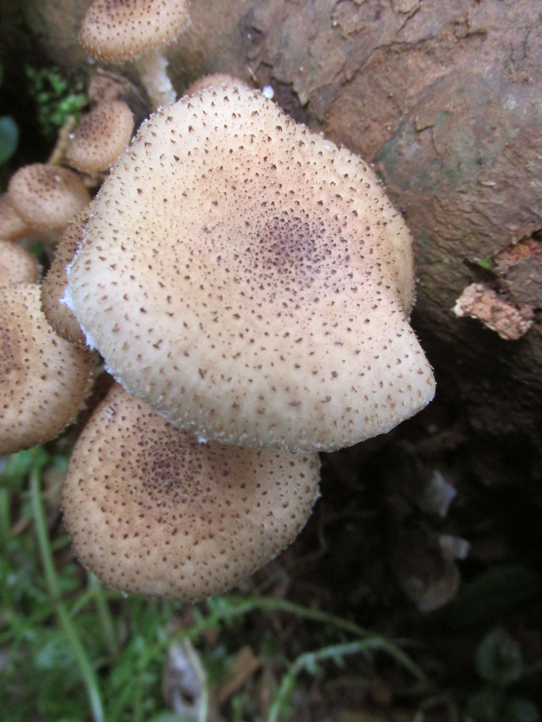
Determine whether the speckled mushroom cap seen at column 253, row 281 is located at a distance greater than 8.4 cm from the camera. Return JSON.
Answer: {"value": true}
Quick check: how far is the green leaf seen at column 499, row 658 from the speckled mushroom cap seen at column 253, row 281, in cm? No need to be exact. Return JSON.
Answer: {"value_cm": 18}
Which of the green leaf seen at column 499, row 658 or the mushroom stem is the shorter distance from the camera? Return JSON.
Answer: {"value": "mushroom stem"}
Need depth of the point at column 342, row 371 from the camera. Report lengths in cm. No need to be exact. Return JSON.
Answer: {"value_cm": 15}
